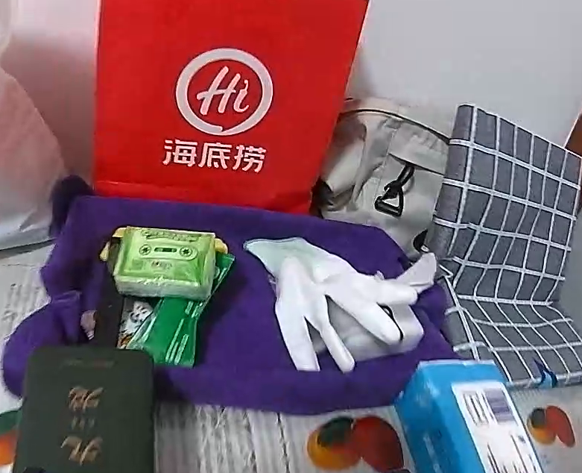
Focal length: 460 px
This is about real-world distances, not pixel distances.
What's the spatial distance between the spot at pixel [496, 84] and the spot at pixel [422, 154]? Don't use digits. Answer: twenty-four centimetres
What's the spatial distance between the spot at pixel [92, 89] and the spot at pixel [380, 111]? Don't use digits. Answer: thirty-one centimetres
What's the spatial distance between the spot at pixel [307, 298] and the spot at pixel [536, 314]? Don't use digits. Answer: thirty-seven centimetres
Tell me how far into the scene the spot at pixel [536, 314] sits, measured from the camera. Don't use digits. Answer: fifty-five centimetres
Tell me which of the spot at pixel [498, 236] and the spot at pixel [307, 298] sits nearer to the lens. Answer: the spot at pixel [307, 298]
